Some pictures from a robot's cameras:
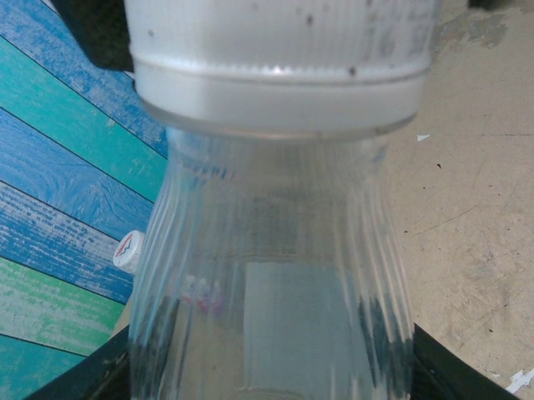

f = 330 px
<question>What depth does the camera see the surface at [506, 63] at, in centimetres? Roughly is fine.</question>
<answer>35 cm.</answer>
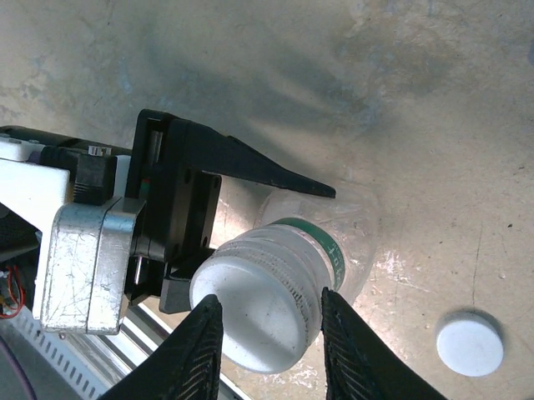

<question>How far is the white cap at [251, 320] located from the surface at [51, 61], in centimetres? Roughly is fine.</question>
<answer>37 cm.</answer>
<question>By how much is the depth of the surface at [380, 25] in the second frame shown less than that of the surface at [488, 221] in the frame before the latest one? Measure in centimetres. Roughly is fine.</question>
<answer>5 cm.</answer>
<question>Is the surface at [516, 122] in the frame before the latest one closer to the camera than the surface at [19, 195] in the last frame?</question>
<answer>No.</answer>
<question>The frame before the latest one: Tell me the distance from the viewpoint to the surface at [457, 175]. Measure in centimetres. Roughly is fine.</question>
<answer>31 cm.</answer>
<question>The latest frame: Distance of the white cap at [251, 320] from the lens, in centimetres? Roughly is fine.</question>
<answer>9 cm.</answer>
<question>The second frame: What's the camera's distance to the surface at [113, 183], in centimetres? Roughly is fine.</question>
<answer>11 cm.</answer>
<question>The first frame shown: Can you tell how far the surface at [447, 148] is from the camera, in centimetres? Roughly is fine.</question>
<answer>33 cm.</answer>
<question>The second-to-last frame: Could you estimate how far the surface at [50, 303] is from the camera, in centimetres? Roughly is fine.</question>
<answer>51 cm.</answer>
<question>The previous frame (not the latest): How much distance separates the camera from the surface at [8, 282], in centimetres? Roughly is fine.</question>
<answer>47 cm.</answer>
